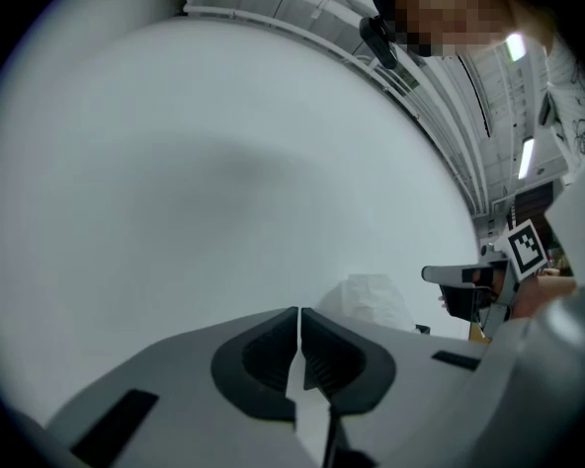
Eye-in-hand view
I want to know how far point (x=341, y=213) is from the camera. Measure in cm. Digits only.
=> 24.1
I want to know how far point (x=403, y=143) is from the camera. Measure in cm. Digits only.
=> 51.1
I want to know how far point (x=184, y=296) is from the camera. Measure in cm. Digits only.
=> 12.9
